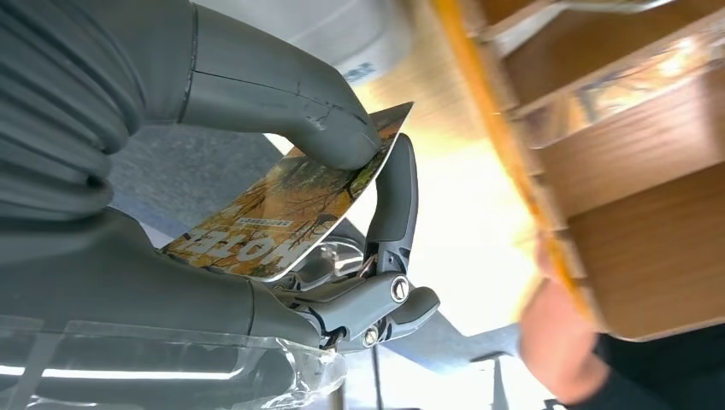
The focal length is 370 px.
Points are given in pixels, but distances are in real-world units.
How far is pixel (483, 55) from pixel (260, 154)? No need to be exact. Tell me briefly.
Looks like 1214 mm.
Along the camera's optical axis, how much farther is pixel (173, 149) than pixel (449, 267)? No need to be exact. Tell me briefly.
Around 833 mm deeper.
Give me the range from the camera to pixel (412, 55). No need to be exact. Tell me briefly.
196 mm.
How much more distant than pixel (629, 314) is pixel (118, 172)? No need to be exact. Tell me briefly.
Roughly 1119 mm farther from the camera.
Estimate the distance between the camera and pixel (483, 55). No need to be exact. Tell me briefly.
110 mm or so.
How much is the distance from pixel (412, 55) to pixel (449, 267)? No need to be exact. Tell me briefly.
It's about 240 mm.
